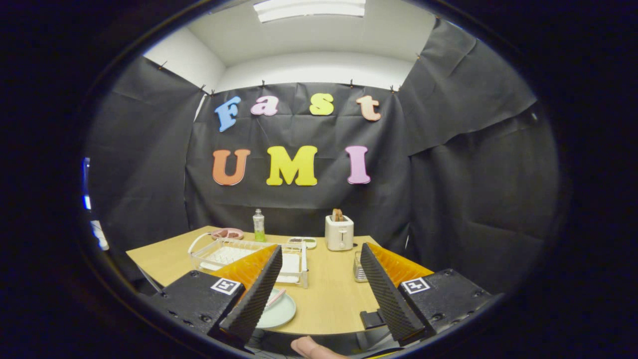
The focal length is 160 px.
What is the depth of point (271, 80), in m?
1.183
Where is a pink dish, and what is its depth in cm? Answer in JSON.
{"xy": [227, 233], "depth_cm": 82.0}
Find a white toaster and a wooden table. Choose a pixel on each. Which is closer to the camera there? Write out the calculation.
White toaster: pixel (339, 232), depth ~ 73.6 cm
Wooden table: pixel (329, 299), depth ~ 33.0 cm
Depths: 33.0 < 73.6
Closer to the camera: wooden table
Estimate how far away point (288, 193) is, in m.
1.096
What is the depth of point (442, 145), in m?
0.732
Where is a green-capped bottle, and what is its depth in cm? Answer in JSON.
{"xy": [258, 226], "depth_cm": 79.1}
